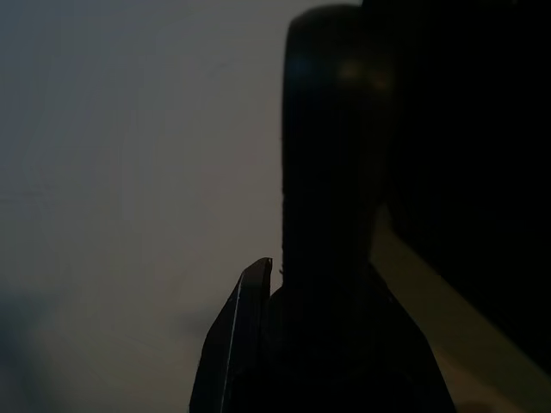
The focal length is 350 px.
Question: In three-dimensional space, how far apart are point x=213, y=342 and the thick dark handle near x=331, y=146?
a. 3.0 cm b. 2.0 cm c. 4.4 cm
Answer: c

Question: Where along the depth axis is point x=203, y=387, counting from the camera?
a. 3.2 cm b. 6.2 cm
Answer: b

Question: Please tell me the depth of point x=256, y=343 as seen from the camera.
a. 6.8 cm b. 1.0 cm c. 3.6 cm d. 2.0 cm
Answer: a

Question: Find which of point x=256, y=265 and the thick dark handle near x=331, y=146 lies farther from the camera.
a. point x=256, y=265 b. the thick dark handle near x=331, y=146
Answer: a

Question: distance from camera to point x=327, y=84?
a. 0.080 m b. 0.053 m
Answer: b

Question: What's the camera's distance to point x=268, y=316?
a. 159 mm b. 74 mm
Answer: b

